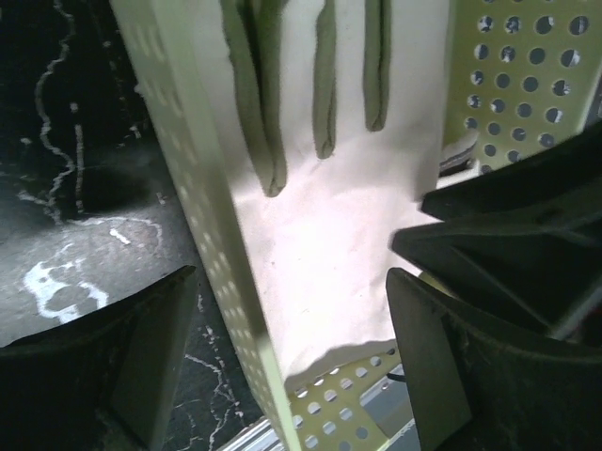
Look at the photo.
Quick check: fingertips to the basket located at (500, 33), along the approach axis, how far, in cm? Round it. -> About 14 centimeters
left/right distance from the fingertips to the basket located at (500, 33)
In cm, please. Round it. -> Right by 12 centimeters
